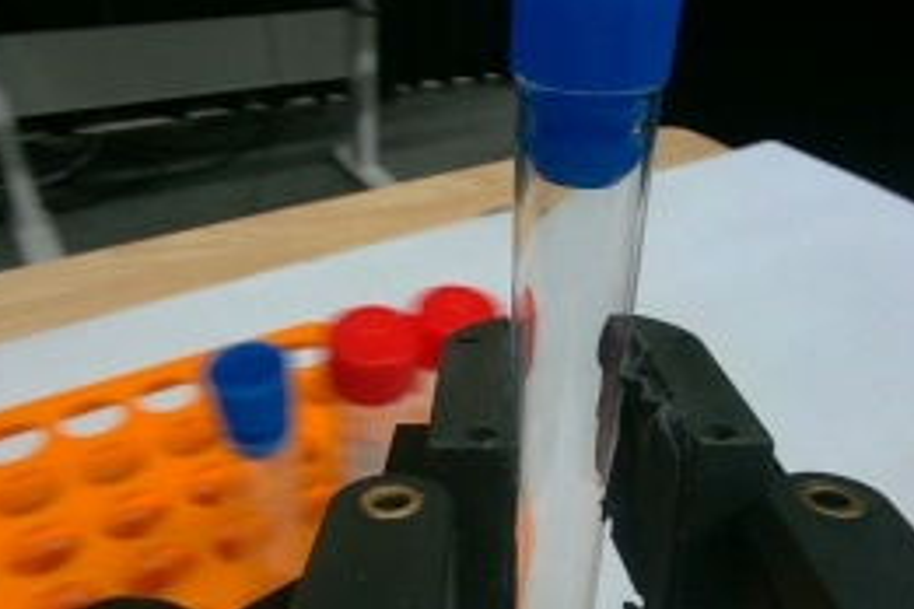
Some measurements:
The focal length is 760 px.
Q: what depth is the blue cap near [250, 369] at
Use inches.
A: 5.7 in
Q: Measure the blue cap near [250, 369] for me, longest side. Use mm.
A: 22 mm
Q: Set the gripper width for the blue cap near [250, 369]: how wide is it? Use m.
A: 0.013 m
